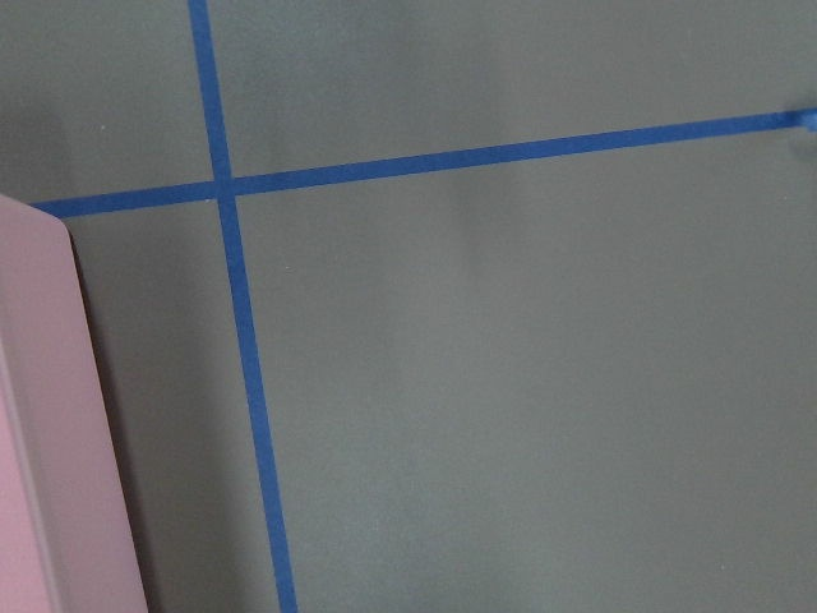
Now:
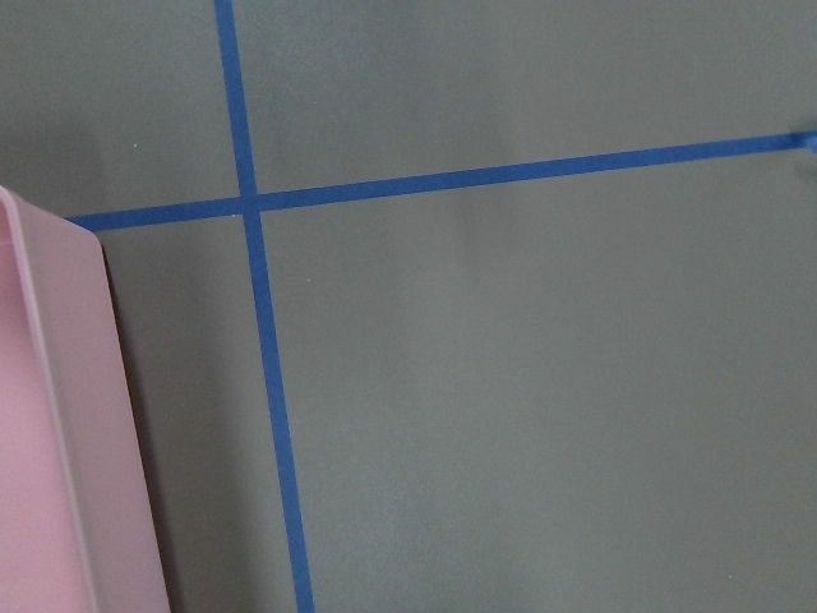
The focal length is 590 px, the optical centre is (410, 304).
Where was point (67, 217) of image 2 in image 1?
[31, 204]
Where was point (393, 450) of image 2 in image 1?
[377, 442]
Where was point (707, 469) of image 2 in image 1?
[700, 459]
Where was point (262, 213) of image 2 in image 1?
[237, 198]
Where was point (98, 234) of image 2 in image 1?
[66, 220]
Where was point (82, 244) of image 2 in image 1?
[47, 232]
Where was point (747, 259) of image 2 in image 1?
[742, 243]
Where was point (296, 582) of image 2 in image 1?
[278, 579]
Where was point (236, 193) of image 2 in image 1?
[210, 177]
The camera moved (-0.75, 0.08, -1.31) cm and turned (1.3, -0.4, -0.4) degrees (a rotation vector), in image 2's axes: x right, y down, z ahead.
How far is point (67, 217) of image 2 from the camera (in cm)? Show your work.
In image 1: (31, 204)
Lens distortion: small
Corrected for the turn = (31, 204) rotated by (-1.3, 0.4, 0.4) degrees = (39, 216)
Disparity in x = 39 - 67 = -28 px
Pixels from centre = 39 - 410 = -371 px
Depth = (focal length * move right - pixels from centre * move ahead) / disparity = (590 * (-0.75) - (-371) * (-1.31)) / (-28) = (-442.5 - 486.01) / (-28) = -928.51 / (-28) = 33.2 cm
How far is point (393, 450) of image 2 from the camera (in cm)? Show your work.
In image 1: (377, 442)
Lens distortion: small
Corrected for the turn = (377, 442) rotated by (-1.3, 0.4, 0.4) degrees = (380, 456)
Disparity in x = 380 - 393 = -13 px
Pixels from centre = 380 - 410 = -30 px
Depth = (focal length * move right - pixels from centre * move ahead) / disparity = (590 * (-0.75) - (-30) * (-1.31)) / (-13) = (-442.5 - 39.3) / (-13) = -481.8 / (-13) = 37.1 cm
